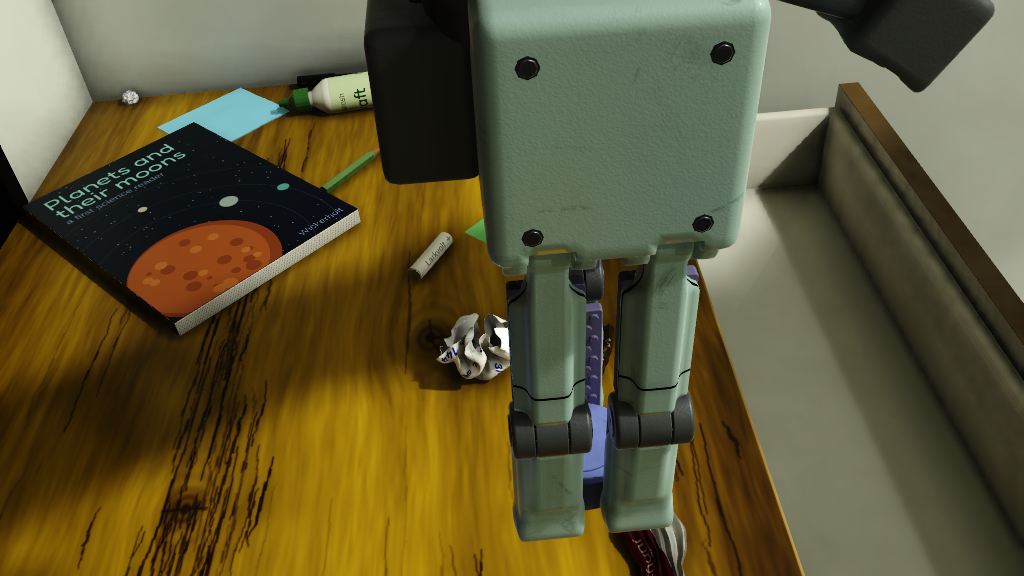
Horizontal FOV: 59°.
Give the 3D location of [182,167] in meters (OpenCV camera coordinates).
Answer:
(-0.260, -0.095, 0.713)

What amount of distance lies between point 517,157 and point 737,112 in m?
0.041

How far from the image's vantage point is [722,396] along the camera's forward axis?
0.507 metres

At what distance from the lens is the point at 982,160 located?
93.7 centimetres

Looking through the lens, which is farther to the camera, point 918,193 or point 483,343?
point 918,193

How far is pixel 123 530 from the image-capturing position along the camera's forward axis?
465 millimetres

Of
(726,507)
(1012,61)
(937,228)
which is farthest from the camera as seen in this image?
(1012,61)

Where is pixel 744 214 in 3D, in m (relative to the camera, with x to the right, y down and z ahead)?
(0.211, -0.067, 0.821)

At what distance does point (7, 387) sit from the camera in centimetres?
55.2

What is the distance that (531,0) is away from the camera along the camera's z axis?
0.155 m

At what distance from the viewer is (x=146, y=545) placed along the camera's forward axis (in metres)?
0.457

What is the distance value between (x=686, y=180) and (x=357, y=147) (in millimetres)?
600

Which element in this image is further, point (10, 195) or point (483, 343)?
point (10, 195)

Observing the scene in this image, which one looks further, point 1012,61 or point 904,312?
point 1012,61

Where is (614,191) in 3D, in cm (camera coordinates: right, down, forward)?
(2.0, -1.8, 17.2)

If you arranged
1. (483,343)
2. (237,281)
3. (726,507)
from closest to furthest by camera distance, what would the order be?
(726,507)
(483,343)
(237,281)

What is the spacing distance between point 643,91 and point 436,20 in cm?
4.5

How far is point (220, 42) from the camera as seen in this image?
2.662 ft

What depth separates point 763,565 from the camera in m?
0.424

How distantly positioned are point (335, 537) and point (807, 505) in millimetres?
305

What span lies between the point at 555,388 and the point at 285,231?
45.9 cm

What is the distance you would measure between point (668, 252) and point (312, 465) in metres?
0.347

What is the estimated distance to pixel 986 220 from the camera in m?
0.988
